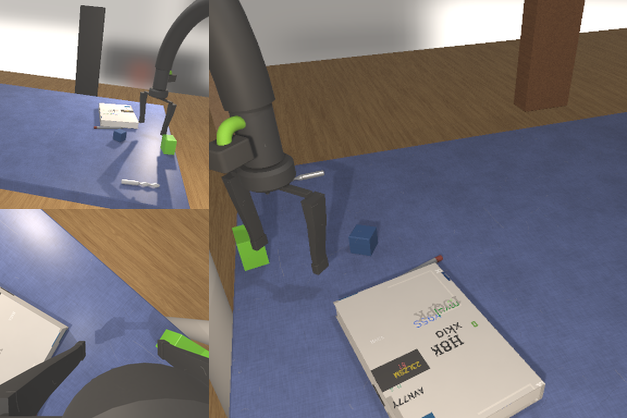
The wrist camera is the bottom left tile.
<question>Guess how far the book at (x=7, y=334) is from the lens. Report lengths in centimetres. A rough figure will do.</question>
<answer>19 cm or so.</answer>
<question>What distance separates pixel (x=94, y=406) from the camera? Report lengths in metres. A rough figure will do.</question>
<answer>It's about 0.03 m away.</answer>
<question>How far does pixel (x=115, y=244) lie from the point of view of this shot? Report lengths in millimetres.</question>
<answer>It's about 1066 mm away.</answer>
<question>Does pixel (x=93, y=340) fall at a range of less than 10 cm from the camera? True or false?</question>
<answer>false</answer>
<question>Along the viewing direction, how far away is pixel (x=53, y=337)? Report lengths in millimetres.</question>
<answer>Estimated at 182 mm.</answer>
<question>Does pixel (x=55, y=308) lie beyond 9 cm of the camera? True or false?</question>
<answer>true</answer>
